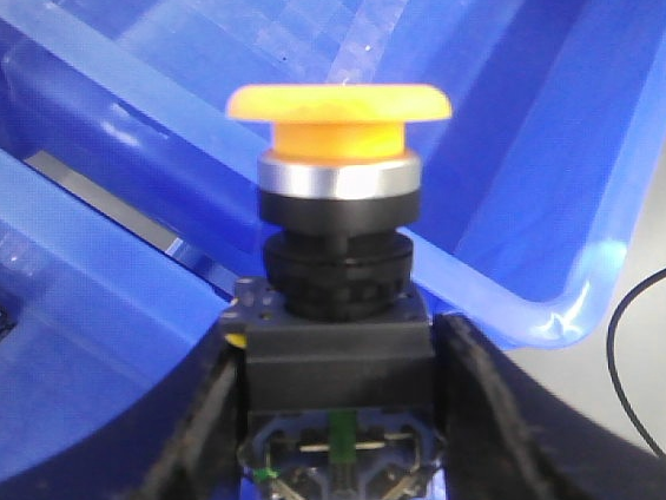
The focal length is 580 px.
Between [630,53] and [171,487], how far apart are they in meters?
0.29

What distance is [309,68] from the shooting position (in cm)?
39.0

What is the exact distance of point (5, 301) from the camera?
284mm

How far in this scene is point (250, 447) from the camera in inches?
4.00

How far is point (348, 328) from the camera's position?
0.10 metres

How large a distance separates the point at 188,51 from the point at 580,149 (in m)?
0.25

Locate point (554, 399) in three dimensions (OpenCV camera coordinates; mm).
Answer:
(32, 21, 84)

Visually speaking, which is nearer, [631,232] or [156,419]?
[156,419]

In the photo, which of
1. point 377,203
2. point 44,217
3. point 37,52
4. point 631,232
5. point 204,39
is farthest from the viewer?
point 204,39

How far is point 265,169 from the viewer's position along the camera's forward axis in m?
0.10

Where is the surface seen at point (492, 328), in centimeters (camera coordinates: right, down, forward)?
(4.9, 2.4, 18.1)

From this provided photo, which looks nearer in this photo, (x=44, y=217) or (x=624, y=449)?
(x=624, y=449)

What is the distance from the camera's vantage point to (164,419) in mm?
78

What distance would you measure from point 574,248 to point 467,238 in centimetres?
15.3

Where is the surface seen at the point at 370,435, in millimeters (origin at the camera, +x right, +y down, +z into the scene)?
(7, 32, 103)

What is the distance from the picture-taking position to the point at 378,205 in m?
0.10

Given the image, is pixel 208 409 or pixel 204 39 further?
pixel 204 39

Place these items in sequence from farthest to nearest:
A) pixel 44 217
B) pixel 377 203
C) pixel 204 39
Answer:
pixel 204 39, pixel 44 217, pixel 377 203

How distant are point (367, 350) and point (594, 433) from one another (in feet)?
0.12

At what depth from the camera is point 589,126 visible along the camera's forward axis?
0.27 m

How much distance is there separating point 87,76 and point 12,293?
0.492 feet

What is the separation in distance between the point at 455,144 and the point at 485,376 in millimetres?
322

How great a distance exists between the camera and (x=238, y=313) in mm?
104
